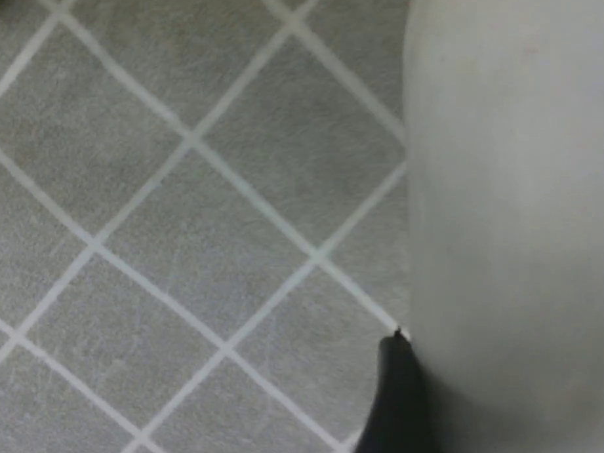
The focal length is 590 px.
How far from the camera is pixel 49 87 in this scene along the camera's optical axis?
6.71 inches

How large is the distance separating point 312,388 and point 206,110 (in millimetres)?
88

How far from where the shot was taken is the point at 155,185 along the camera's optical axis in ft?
0.569

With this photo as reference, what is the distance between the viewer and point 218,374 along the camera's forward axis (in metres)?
0.181

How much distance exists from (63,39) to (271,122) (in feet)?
0.202

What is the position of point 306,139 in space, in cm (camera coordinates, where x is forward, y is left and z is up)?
(16.8, -0.1, 2.5)

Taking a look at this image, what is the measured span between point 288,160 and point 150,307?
6.1 cm

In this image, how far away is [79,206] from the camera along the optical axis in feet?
0.576

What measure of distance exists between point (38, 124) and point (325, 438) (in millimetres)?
125

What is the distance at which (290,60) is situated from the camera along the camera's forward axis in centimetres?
16.5

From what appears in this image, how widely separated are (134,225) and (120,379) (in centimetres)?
4.8

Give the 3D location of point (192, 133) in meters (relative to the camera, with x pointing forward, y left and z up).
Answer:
(0.170, 0.031, 0.026)

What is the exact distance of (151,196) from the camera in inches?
6.85

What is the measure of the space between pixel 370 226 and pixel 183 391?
77mm

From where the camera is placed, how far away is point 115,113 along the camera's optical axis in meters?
0.170

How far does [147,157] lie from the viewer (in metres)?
0.172

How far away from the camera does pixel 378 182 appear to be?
16.9 centimetres

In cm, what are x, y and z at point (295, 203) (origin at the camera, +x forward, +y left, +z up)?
(17.2, 0.2, 0.7)
